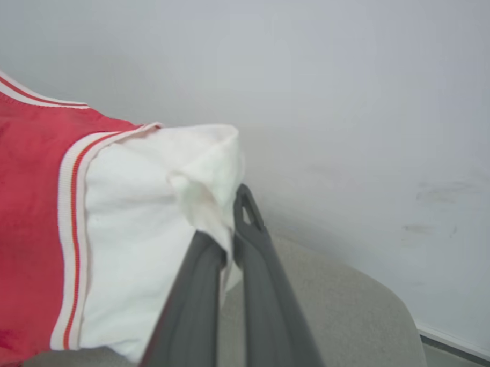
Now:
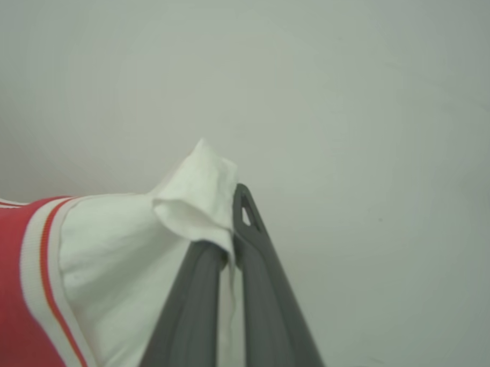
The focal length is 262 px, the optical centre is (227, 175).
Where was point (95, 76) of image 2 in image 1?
out of view
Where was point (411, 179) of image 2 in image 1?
out of view
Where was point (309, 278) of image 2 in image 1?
[412, 83]
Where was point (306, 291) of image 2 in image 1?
[404, 100]
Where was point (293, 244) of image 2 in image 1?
[402, 38]
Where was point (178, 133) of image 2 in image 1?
out of view
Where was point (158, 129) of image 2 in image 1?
out of view
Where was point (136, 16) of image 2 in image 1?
out of view
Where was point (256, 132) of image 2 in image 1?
out of view
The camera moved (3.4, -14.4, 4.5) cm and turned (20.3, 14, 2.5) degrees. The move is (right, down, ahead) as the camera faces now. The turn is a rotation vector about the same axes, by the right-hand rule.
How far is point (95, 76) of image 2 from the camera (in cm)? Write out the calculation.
In image 1: out of view, so can't triangulate
Depth by eye ≈ 30.4 cm
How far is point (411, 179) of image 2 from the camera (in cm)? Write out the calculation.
In image 1: out of view, so can't triangulate
Depth by eye ≈ 31.1 cm
